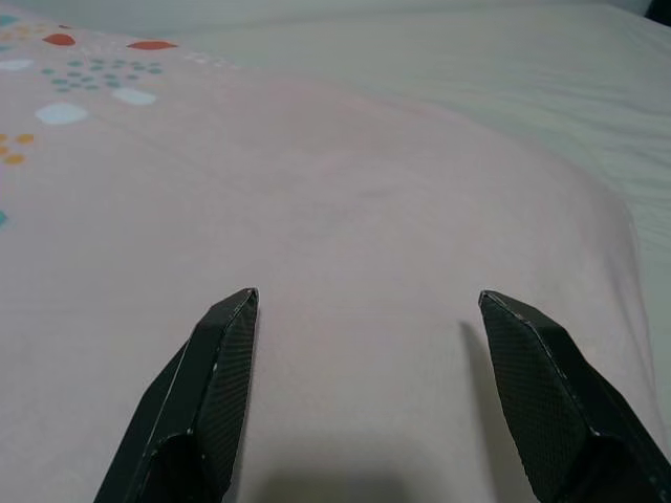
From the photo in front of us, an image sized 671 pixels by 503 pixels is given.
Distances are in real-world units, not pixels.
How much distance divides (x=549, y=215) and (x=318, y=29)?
785 mm

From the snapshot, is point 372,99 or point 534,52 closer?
point 372,99

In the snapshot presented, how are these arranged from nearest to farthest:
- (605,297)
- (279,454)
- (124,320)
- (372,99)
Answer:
1. (279,454)
2. (124,320)
3. (605,297)
4. (372,99)

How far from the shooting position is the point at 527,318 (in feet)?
0.296

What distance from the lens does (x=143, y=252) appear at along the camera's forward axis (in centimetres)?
14.2

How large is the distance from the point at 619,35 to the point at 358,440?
102.9 cm

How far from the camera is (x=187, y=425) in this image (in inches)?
2.58

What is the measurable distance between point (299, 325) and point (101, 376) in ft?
0.179

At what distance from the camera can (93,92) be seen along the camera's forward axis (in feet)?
0.725

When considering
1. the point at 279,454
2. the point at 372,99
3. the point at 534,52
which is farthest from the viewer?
the point at 534,52

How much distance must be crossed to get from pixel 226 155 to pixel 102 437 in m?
0.122

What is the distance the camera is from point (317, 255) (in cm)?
14.9

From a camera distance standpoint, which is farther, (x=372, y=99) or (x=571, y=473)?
(x=372, y=99)

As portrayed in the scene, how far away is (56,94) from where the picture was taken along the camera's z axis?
216mm

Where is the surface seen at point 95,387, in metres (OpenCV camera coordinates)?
(-0.063, 0.037, 0.110)

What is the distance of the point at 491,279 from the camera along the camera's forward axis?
0.150 metres

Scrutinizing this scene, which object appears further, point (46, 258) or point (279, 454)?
point (46, 258)

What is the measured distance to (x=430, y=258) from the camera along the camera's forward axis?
0.154 m

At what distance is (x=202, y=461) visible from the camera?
0.068 metres

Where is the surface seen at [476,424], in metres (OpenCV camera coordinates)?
(0.037, 0.048, 0.113)

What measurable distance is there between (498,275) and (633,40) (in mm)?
943

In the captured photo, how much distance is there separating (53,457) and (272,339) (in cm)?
5.8

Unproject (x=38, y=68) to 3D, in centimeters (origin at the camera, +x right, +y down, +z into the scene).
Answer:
(-16.9, -10.0, 23.9)
